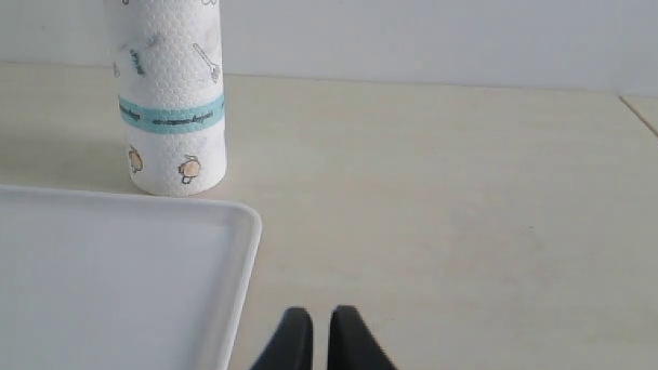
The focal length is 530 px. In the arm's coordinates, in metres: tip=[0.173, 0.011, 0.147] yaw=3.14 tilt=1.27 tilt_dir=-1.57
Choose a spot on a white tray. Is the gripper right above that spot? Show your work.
White tray: at (115, 292)
Going straight down, the gripper lands: below the picture
Gap right in the picture ≈ -0.134 m
Gap up in the picture ≈ 0.170 m
Picture right, in the arm's axes = (cos(yaw), sin(yaw)) = (cos(3.14), sin(3.14)) = (-1.000, 0.002)
Picture up, in the arm's axes = (-sin(yaw), cos(yaw)) = (-0.002, -1.000)
Move = gap right × picture right + gap up × picture up = -0.134 × (-1.000, 0.002) + 0.170 × (-0.002, -1.000) = (0.134, -0.170) m
Goal = tip + move = (0.173, 0.011) + (0.134, -0.170) = (0.307, -0.159) m
Distance to move = √(0.134² + (-0.170)²) = 0.216 m
Lined up (within 0.02 m)? 0.216 ≥ 0.02, so no
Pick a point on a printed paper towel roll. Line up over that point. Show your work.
Printed paper towel roll: at (162, 8)
Going straight down, the gripper lands: below the picture
Gap right in the picture ≈ -0.108 m
Gap up in the picture ≈ 0.293 m
Picture right, in the arm's axes = (cos(yaw), sin(yaw)) = (cos(3.14), sin(3.14)) = (-1.000, 0.002)
Picture up, in the arm's axes = (-sin(yaw), cos(yaw)) = (-0.002, -1.000)
Move = gap right × picture right + gap up × picture up = -0.108 × (-1.000, 0.002) + 0.293 × (-0.002, -1.000) = (0.107, -0.293) m
Goal = tip + move = (0.173, 0.011) + (0.107, -0.293) = (0.280, -0.282) m
Distance to move = √(0.107² + (-0.293)²) = 0.312 m
Lined up already (within 0.02 m)? 0.312 ≥ 0.02, so no
